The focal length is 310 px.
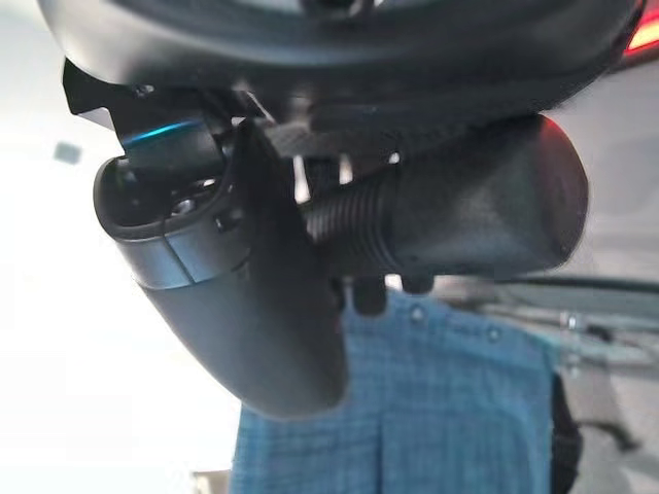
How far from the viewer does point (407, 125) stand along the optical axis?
2.28 inches

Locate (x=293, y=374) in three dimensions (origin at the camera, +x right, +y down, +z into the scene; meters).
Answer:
(-0.009, 0.030, 0.079)

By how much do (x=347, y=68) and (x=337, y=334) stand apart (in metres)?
0.064

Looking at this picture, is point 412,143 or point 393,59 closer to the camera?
point 393,59

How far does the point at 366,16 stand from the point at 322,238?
0.052m

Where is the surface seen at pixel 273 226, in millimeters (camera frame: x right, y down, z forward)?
(-11, -6, 64)

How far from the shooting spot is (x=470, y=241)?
0.063 m

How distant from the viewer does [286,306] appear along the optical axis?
0.070m

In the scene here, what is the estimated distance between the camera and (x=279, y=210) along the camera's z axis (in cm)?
6.5

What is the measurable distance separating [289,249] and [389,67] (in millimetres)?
39

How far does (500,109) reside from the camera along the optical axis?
54 millimetres

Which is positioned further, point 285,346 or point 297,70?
point 285,346

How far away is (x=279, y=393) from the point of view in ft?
0.269

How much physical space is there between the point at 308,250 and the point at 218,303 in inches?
0.92

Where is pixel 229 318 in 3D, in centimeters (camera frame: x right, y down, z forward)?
(-2.1, 1.3, 6.6)

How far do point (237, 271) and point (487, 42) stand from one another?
55mm

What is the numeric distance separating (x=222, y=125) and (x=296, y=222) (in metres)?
0.025

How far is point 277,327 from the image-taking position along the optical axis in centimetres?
7.0

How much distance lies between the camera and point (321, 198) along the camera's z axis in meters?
0.090

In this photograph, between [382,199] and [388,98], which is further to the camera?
[382,199]

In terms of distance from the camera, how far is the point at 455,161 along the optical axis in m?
0.063
